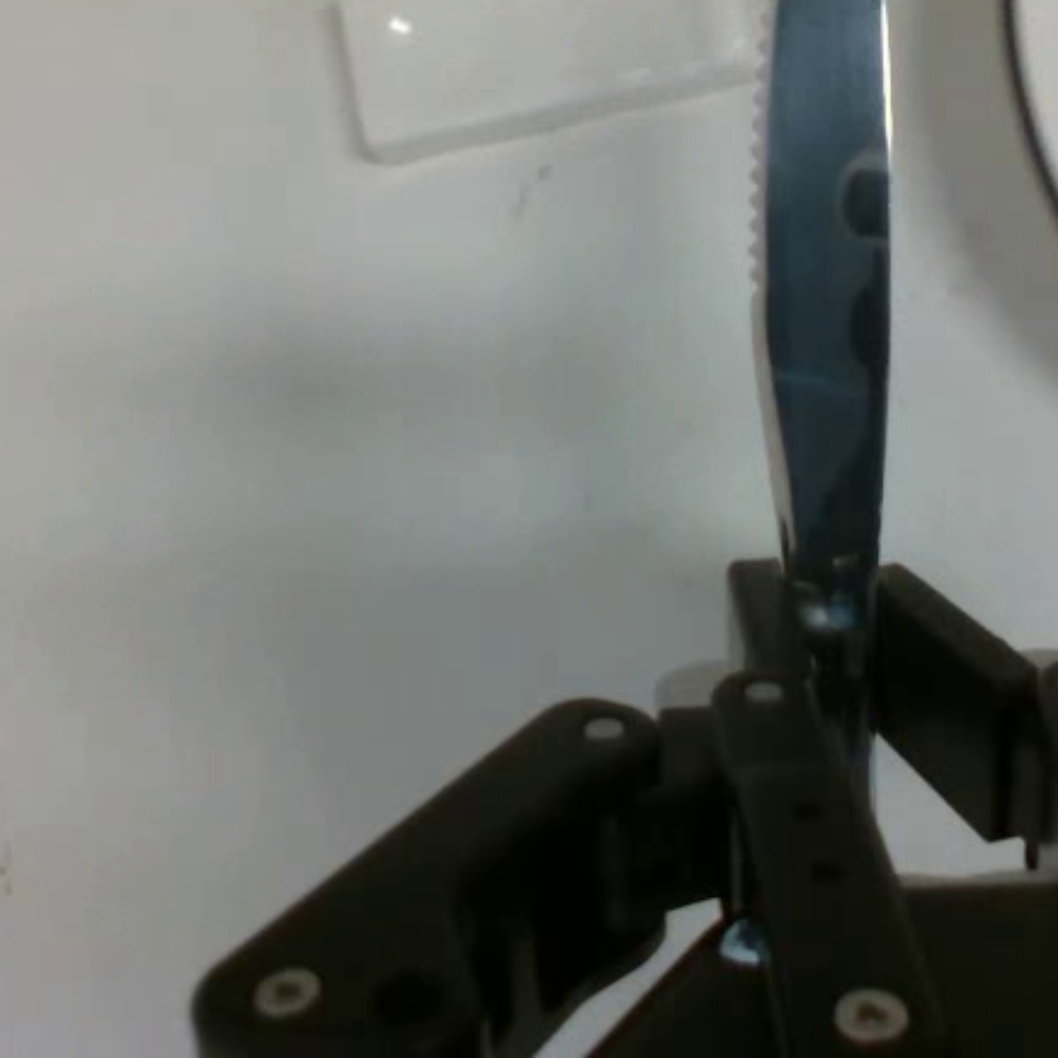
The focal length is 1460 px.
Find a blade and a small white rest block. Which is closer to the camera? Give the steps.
Blade: at (821, 263), depth ≈ 16.9 cm
Small white rest block: at (539, 32), depth ≈ 26.1 cm
Depths: 16.9 < 26.1
Answer: blade
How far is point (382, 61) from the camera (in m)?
0.270
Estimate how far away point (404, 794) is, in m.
0.302
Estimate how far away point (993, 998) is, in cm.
10.4
